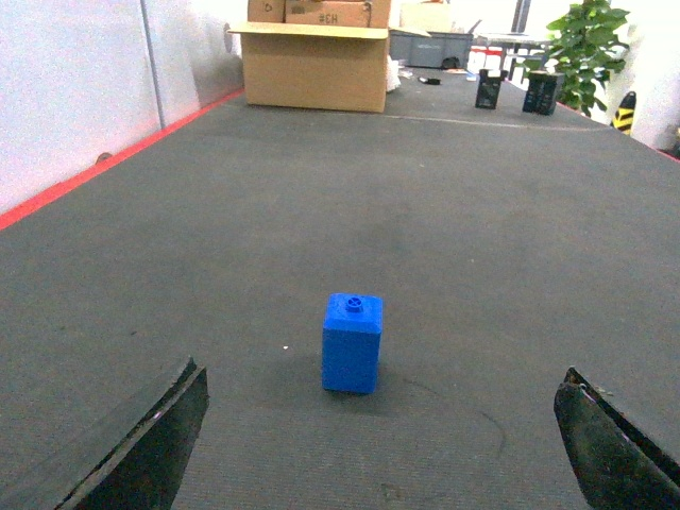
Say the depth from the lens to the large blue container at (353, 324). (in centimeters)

The large blue container at (353, 324) is at a depth of 32.7 centimeters.

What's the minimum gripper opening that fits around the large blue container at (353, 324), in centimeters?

Width-wise, the large blue container at (353, 324) comes in at 4.3 centimeters.

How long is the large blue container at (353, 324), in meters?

The estimate for the length of the large blue container at (353, 324) is 0.081 meters.

